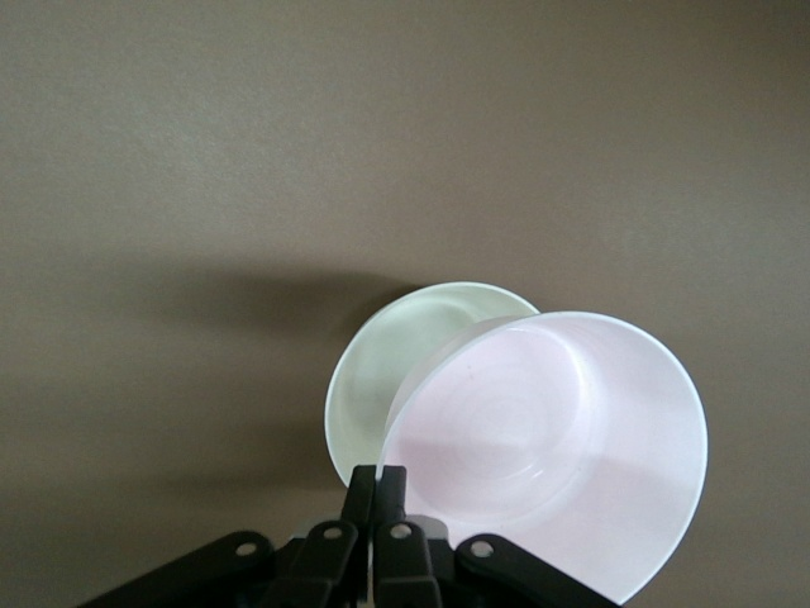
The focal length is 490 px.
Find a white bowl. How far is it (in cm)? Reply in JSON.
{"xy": [381, 373], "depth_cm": 25.7}
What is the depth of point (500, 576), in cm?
10.0
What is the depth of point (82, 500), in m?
0.236
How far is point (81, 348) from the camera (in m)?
0.223
